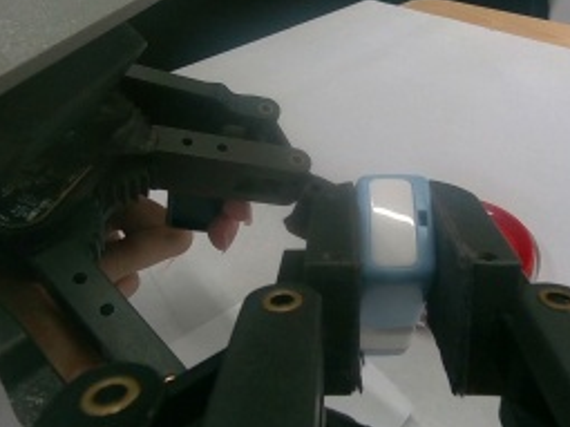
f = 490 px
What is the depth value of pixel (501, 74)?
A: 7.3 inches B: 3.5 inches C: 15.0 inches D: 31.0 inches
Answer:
C
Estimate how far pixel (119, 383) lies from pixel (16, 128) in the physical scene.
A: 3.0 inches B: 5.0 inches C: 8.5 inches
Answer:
A
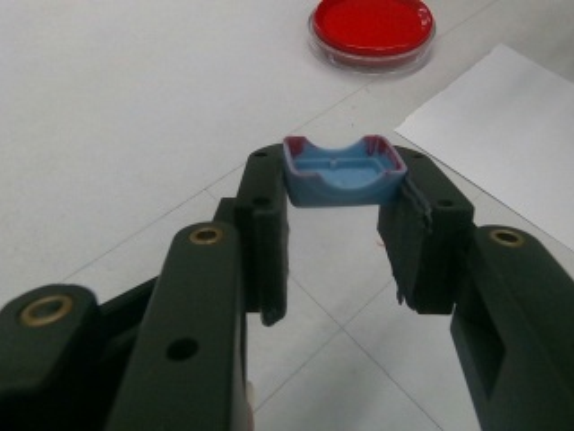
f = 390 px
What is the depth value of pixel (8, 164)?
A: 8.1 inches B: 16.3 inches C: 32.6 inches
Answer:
A
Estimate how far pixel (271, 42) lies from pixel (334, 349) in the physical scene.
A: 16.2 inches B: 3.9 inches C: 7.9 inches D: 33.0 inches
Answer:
C
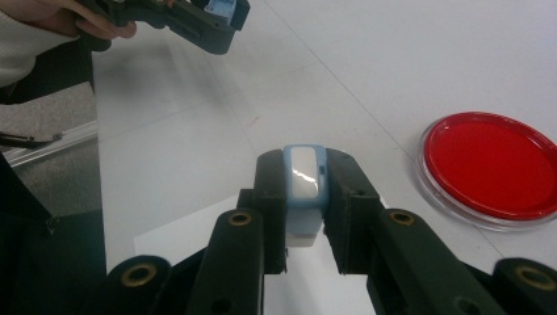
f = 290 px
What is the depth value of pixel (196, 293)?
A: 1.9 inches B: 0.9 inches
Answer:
A
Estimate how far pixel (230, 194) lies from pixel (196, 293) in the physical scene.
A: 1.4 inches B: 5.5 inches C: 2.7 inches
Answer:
B
